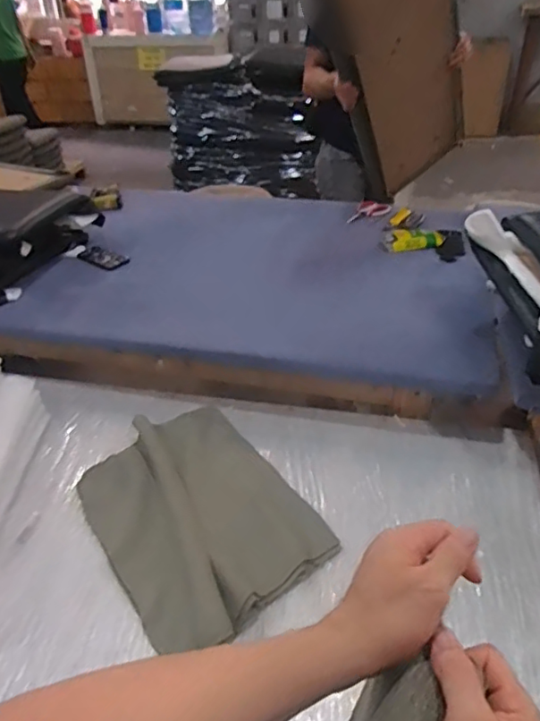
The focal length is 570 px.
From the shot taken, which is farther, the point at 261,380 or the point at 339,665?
the point at 261,380

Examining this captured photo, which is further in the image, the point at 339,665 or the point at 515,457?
the point at 515,457

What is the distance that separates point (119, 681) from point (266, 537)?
66.0 cm

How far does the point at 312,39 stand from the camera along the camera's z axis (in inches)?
71.73

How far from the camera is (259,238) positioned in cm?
189.7

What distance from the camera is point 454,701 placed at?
1.188ft

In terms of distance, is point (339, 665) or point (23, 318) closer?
point (339, 665)

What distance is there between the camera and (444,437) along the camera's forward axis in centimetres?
118.8

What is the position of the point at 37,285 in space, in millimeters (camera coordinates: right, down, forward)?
(-618, -198, 1515)

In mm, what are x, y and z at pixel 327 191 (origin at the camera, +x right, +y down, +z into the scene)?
(213, -622, 2106)

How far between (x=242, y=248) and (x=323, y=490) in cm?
96.8

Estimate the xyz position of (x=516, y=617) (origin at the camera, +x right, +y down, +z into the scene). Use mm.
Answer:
(375, 391, 868)

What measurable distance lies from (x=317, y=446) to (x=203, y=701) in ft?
2.826

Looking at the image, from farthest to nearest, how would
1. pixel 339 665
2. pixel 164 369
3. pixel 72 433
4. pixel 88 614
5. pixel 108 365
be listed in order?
pixel 108 365 → pixel 164 369 → pixel 72 433 → pixel 88 614 → pixel 339 665

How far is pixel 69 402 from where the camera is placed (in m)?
1.299

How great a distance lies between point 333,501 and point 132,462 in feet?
1.344

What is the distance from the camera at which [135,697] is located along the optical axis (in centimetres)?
34.0

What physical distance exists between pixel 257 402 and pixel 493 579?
0.626 metres

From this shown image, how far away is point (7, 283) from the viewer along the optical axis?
147.7cm

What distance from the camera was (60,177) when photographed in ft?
7.003

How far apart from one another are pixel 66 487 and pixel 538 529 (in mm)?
881

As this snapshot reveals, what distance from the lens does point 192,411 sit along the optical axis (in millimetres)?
1293

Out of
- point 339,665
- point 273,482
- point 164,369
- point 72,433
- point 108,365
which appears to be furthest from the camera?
point 108,365
